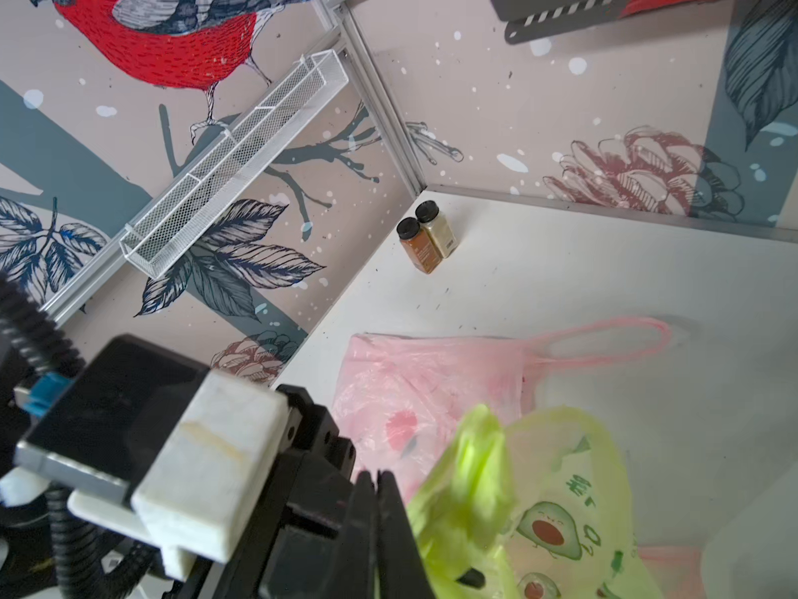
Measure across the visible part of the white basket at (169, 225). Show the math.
True size ≈ 9.3 cm
Edge pixels: (215, 140), (254, 178)
Apparent size = √((254 − 215)² + (178 − 140)²) = 54 px
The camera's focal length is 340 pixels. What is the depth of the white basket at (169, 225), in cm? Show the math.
Distance from the camera = focal length × true size / apparent size = 340 × 9.3 / 54 = 58.6 cm
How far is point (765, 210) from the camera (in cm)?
43.9
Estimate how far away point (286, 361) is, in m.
0.816
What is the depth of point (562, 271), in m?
0.533
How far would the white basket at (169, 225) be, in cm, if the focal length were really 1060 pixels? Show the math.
Distance from the camera = focal length × true size / apparent size = 1060 × 9.3 / 54 = 182.6 cm
